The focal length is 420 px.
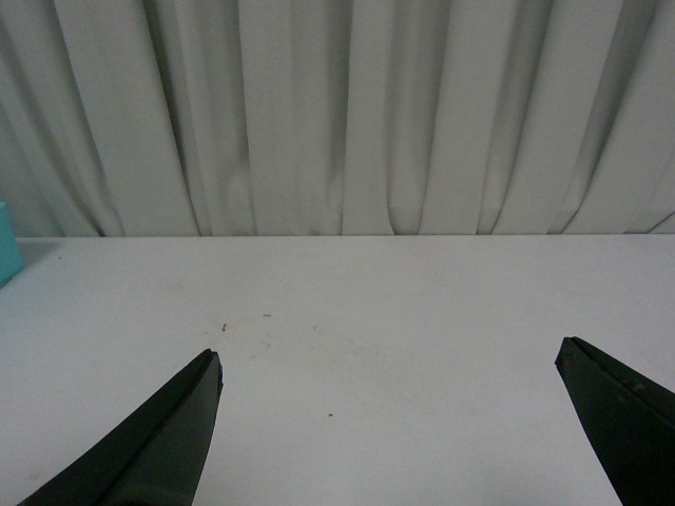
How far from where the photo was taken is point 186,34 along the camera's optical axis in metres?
0.500

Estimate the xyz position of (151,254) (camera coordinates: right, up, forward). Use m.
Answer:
(-0.289, 0.005, 0.649)

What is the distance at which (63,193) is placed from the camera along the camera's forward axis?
62.1cm

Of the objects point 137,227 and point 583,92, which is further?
point 137,227

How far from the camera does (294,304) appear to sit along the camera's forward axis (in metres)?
0.537

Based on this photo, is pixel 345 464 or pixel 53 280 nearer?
pixel 345 464

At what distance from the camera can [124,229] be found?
653 mm

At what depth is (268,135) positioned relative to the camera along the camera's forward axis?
571mm

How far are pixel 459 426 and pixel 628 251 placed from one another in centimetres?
48.2

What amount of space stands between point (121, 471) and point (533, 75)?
62.1 centimetres

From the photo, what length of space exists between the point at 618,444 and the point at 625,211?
0.677 meters

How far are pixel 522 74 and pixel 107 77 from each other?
0.532 meters

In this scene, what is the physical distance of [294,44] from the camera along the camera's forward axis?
1.682 feet

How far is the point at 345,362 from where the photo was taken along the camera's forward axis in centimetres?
44.8

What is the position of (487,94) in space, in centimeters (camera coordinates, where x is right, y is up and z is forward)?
(19.4, 21.2, 53.9)

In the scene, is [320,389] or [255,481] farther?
[320,389]

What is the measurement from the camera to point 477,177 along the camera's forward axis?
1.979 feet
